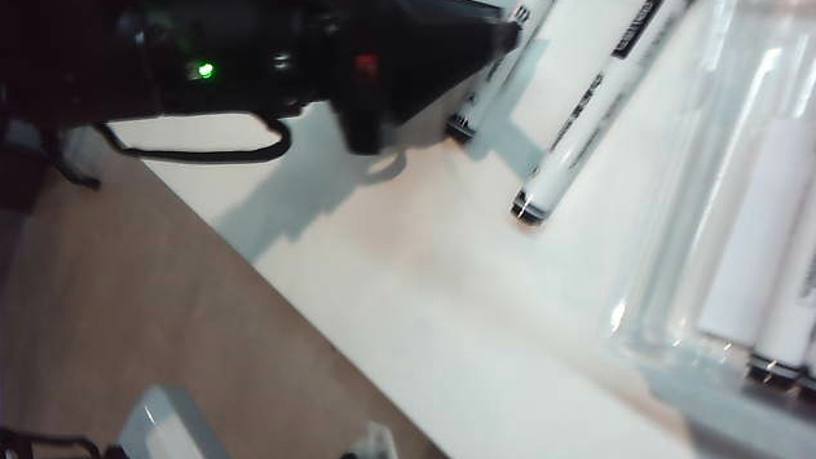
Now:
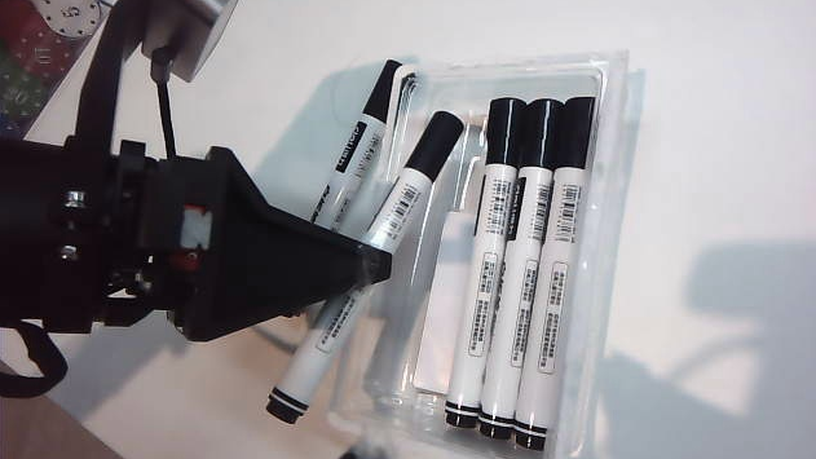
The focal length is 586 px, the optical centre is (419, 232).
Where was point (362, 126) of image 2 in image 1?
[656, 1]
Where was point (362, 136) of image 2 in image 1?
[655, 14]
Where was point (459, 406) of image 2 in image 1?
[774, 363]
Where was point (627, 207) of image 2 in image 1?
out of view
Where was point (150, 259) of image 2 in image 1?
moved
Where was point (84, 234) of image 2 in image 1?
moved
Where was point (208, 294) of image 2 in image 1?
moved
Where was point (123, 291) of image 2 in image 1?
moved
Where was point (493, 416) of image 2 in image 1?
out of view
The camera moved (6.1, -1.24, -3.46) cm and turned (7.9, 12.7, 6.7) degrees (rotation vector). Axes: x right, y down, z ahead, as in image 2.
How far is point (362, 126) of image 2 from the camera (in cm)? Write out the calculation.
Same point in image 1: (656, 1)
Lens distortion: small
Corrected for the turn = (656, 1) rotated by (-7.9, -12.7, -6.7) degrees = (488, 84)
Shift in x = 488 − 362 = 126 px
Pixels from centre = 488 − 419 = 69 px
Depth = (focal length × move right − pixels from centre × move ahead) ÷ shift = (586 × 6.1 − 69 × (-3.46)) ÷ 126 = (3574.6 − (-238.74)) ÷ 126 = 3813.34 ÷ 126 = 30.3 cm
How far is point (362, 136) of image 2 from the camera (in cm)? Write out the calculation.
Same point in image 1: (655, 14)
Lens distortion: small
Corrected for the turn = (655, 14) rotated by (-7.9, -12.7, -6.7) degrees = (489, 95)
Shift in x = 489 − 362 = 127 px
Pixels from centre = 489 − 419 = 70 px
Depth = (focal length × move right − pixels from centre × move ahead) ÷ shift = (586 × 6.1 − 70 × (-3.46)) ÷ 127 = (3574.6 − (-242.2)) ÷ 127 = 3816.8 ÷ 127 = 30.1 cm
